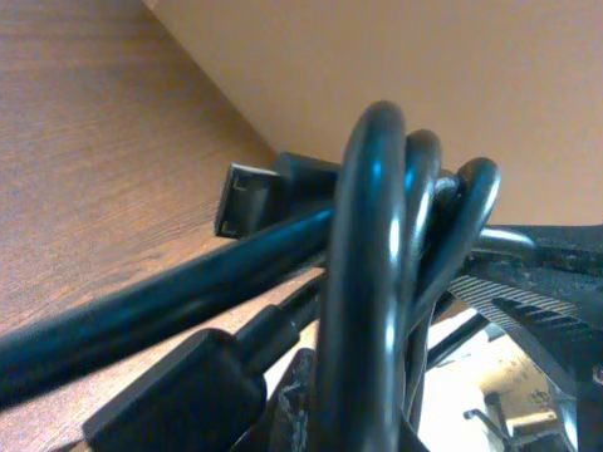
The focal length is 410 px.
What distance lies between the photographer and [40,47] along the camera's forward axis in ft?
1.83

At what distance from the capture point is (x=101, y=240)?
1.511 feet

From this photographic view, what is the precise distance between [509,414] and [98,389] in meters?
2.92

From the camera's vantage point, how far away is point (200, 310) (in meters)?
0.07

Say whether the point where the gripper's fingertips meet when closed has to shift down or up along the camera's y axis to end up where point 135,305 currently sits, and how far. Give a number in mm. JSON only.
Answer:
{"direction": "up", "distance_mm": 21}

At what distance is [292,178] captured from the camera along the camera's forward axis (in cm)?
10.5

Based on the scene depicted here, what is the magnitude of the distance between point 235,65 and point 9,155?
44.6cm

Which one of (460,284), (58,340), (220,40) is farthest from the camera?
(220,40)

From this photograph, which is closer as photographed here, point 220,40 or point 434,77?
point 434,77

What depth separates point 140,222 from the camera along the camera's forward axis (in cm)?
50.7

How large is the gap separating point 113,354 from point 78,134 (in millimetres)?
525

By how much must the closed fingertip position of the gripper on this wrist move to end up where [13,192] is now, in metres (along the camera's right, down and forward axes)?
(-0.290, -0.067, 0.332)

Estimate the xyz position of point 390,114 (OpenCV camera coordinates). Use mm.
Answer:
(16, -21, 74)

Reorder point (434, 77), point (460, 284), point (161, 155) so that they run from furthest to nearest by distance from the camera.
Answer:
point (434, 77)
point (161, 155)
point (460, 284)

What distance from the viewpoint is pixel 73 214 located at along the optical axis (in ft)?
1.49

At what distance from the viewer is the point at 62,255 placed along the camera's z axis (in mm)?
423

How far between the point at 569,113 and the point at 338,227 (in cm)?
68.6

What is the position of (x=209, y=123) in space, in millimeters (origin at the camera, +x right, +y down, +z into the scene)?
(-157, -177, 722)

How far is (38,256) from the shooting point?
1.336 feet

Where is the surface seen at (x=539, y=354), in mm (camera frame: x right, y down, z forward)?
(76, 41, 123)

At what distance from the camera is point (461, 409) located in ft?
7.82

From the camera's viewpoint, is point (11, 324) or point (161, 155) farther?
point (161, 155)

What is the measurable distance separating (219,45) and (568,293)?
2.632 ft

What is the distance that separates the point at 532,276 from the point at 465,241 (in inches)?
1.23

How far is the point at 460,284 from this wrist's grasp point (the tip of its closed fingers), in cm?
4.3

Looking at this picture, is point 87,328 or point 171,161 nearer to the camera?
point 87,328

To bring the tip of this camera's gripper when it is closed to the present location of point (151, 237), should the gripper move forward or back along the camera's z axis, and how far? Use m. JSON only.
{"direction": "forward", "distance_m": 0.411}
